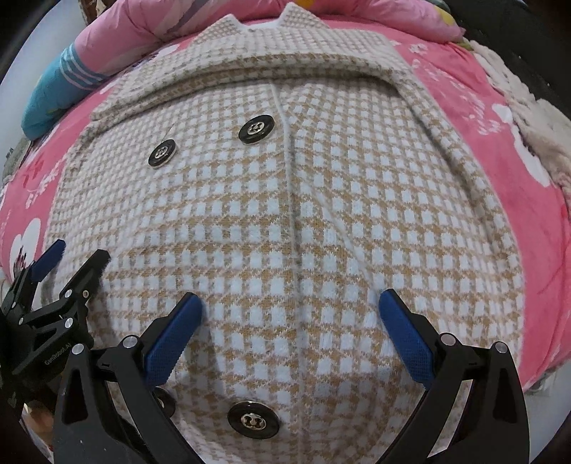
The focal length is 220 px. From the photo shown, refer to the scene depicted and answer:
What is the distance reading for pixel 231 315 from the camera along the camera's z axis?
1.091 feet

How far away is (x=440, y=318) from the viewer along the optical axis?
1.072 feet

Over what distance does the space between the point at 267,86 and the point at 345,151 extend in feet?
1.103

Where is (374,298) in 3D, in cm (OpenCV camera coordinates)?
(14.6, 11.4, 35.6)

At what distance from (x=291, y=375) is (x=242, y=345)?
0.093m

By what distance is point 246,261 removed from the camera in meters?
0.359

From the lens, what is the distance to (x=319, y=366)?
314 millimetres

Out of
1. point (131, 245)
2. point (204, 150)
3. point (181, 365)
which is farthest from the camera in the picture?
point (204, 150)

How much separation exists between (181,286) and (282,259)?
0.619 feet

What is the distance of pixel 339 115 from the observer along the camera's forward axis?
20.49 inches

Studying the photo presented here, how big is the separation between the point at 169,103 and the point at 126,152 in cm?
23.3

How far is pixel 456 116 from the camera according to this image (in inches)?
21.77

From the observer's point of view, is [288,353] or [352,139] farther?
[352,139]

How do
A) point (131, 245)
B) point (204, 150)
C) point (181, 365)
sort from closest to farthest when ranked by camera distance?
point (181, 365)
point (131, 245)
point (204, 150)

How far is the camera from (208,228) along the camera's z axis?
0.378 metres

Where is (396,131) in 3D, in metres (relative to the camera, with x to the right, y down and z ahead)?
(0.293, -0.284, 0.510)

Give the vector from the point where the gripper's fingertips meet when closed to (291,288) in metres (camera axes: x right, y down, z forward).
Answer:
(-0.001, 0.049, 0.210)

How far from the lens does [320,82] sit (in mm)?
581

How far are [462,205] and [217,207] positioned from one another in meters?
0.559

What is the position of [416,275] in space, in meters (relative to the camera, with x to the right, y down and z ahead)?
(0.242, 0.079, 0.368)

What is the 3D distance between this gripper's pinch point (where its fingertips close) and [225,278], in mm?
253

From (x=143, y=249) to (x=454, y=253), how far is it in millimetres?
643

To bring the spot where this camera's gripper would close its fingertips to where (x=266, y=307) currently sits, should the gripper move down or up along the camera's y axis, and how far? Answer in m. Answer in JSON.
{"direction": "down", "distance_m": 0.079}

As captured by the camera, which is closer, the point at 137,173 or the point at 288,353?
the point at 288,353

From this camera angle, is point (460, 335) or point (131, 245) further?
point (131, 245)

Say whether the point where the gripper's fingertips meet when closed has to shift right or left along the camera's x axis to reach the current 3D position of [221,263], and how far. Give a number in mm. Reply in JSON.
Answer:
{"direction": "left", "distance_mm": 121}

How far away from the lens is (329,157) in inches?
17.88
